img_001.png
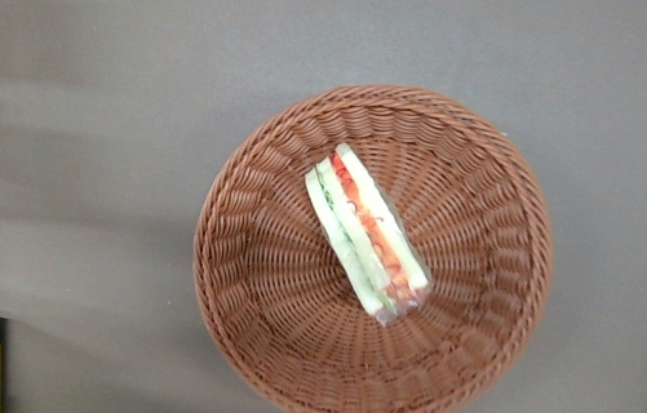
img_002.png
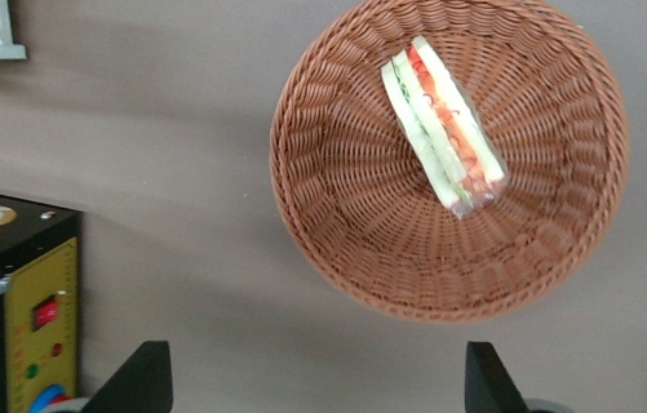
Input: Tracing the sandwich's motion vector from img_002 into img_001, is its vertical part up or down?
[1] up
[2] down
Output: [2]
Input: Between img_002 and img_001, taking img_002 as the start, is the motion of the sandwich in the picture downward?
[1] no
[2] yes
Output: [2]
